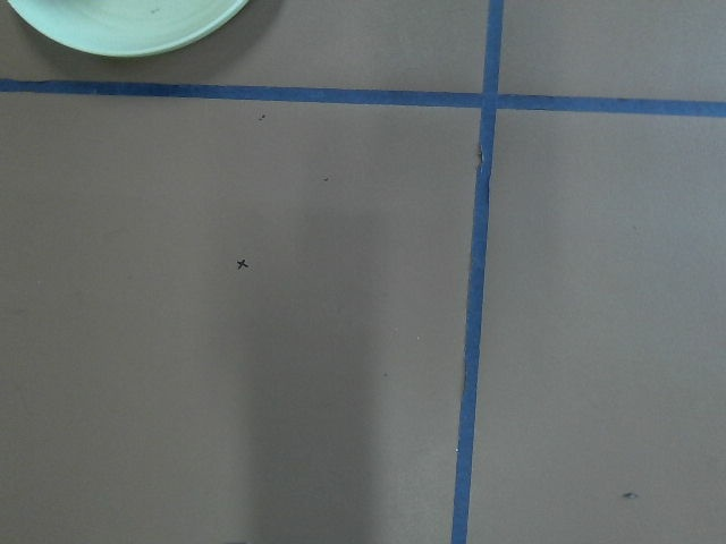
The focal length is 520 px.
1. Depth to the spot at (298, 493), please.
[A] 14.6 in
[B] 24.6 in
[A]
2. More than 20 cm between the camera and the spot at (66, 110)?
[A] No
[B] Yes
[B]
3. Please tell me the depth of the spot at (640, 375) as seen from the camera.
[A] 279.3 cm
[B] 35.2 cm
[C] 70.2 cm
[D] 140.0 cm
[B]
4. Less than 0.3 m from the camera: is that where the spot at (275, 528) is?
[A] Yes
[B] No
[B]
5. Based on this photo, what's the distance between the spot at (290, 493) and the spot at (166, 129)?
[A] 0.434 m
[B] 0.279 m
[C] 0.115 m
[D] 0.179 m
[B]
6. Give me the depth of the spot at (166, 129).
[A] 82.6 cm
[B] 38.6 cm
[B]
